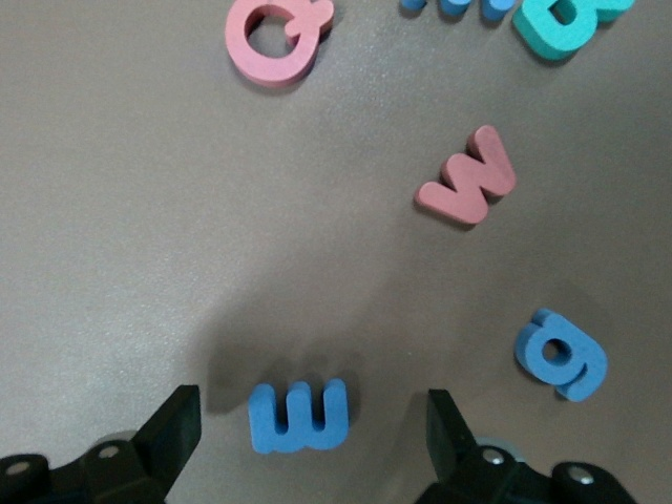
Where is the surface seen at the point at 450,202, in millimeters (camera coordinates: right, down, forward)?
(40, -19, 144)

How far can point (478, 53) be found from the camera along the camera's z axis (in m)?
0.15

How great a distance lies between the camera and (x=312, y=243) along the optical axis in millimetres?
152

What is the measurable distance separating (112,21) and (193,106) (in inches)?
1.60

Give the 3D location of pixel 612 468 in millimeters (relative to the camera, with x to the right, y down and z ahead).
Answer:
(109, 85, 161)

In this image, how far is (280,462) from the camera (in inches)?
6.23

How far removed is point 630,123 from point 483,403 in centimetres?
11.9

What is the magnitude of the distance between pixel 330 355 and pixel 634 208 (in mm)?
128

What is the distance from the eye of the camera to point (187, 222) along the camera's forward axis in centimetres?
15.0

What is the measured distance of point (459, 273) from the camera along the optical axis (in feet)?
0.50

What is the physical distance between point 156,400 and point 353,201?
10.7 cm

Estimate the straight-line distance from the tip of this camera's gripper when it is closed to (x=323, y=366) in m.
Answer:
0.02

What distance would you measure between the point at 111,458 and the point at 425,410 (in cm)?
10.7

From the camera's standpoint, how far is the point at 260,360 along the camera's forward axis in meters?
0.15

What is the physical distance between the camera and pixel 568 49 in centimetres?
14.1

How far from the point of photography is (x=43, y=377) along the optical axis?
154mm

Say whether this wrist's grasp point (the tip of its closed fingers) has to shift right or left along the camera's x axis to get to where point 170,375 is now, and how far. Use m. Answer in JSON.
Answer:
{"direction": "left", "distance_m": 0.054}

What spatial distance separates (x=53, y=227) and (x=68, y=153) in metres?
0.03

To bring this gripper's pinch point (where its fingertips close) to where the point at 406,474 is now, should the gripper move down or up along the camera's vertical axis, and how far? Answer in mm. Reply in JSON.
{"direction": "down", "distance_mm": 24}

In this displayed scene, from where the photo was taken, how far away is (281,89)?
14.7cm

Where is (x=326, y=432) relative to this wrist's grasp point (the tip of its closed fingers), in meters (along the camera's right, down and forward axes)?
(0.005, 0.003, -0.014)

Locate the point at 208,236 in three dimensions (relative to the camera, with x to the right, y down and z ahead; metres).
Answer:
(-0.048, -0.007, 0.151)
